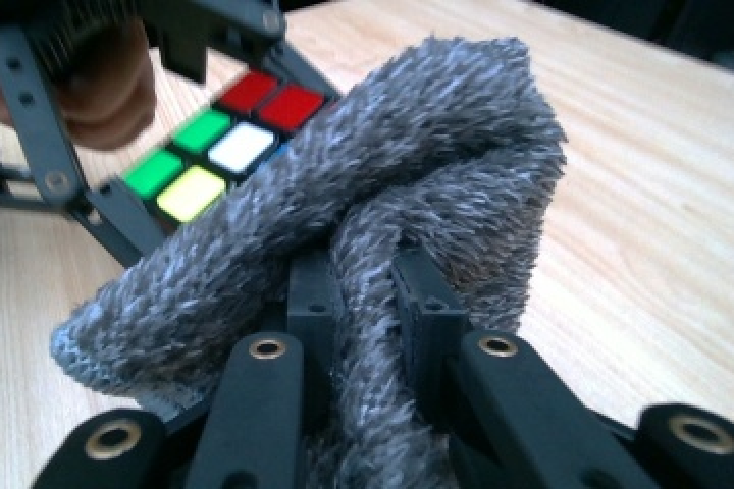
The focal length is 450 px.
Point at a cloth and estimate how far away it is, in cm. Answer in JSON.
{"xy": [376, 204], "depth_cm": 9.0}
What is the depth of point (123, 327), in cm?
7.6
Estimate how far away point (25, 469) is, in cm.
17.9
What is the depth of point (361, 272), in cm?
8.5
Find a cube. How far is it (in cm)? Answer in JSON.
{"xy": [223, 143], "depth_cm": 12.3}
